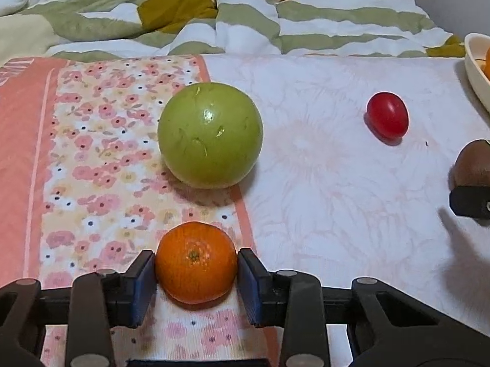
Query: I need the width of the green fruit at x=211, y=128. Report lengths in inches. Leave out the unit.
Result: 2.1
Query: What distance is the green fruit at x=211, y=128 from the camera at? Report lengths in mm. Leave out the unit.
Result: 171
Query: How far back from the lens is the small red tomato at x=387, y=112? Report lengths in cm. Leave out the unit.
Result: 22.6
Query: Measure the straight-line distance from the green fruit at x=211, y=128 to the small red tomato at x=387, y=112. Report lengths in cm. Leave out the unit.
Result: 13.8
